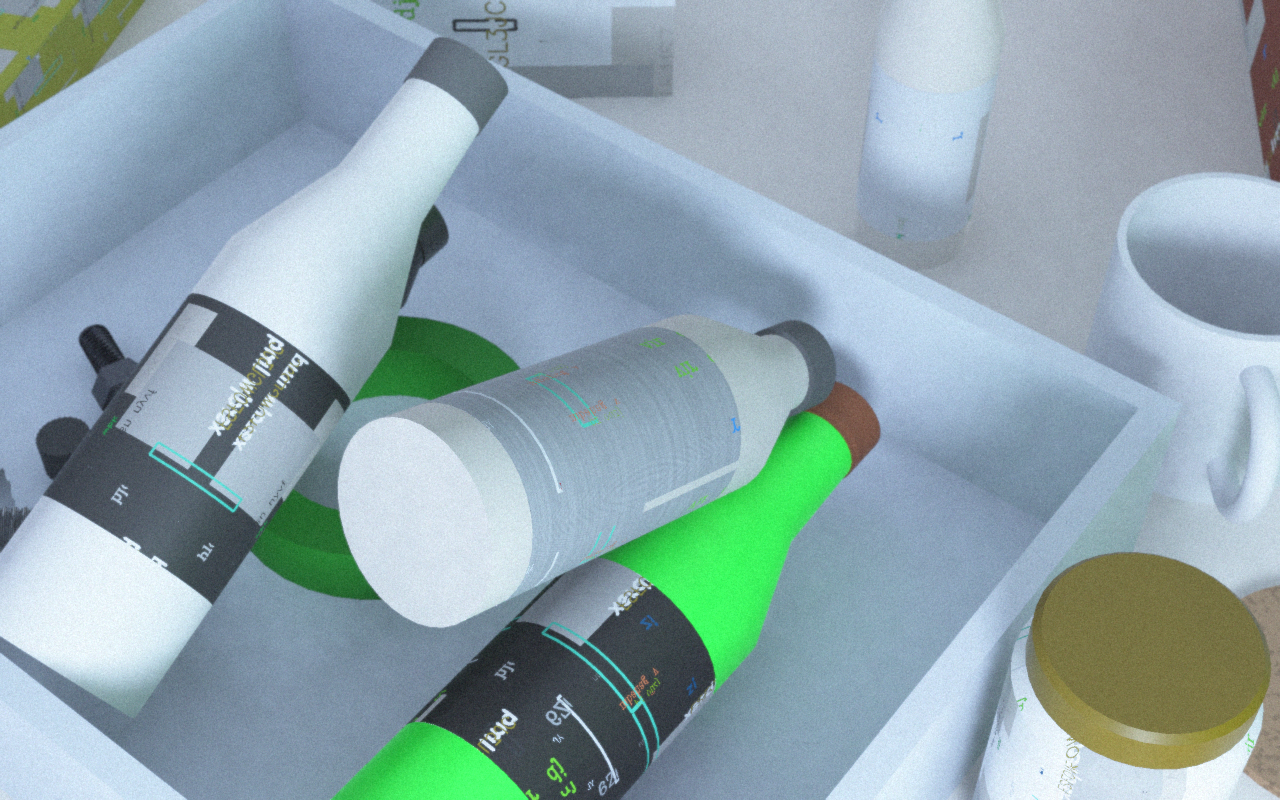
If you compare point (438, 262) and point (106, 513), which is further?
point (438, 262)

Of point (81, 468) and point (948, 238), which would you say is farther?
point (948, 238)

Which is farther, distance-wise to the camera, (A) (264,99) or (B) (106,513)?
(A) (264,99)

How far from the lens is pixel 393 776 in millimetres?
499

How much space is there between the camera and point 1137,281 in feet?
1.99

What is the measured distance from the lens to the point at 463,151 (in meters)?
0.59

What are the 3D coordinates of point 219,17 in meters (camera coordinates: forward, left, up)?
(0.715, 0.164, 0.149)

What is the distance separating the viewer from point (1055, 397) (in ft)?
1.96

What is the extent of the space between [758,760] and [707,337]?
134mm

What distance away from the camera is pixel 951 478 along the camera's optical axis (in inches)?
25.60

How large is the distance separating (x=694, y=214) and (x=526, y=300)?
0.09 m

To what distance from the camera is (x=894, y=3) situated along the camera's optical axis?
659mm

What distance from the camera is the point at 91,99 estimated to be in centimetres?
68.0

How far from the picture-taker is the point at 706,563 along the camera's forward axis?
0.55m

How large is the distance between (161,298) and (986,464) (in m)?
0.32

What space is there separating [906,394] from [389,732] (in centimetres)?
21.3

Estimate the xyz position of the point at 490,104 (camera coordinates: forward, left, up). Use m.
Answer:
(0.595, 0.049, 0.096)

